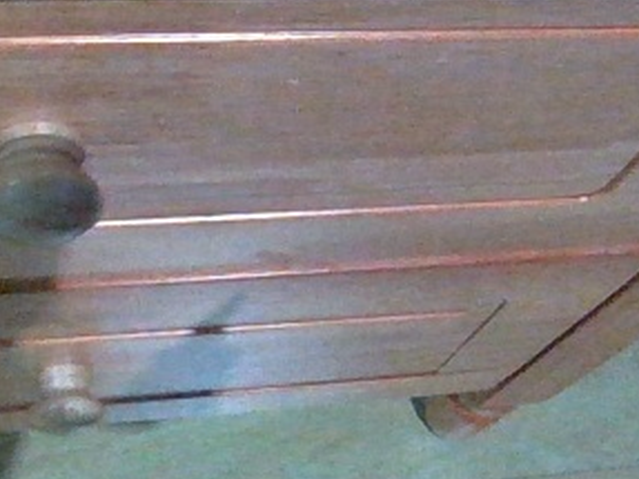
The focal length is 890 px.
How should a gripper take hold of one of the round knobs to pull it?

Grip it behind its rounded end and pull straight out.

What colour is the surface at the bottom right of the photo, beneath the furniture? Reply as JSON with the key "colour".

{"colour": "green"}

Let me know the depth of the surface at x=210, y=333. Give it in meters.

0.267

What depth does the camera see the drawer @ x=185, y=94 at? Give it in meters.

0.155

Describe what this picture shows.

A slightly blurry, tilted close-up of the front of a piece of wooden furniture with round knobs and shiny, light-catching edges, above a greenish surface.

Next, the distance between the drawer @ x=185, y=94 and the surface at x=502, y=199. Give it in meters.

0.092

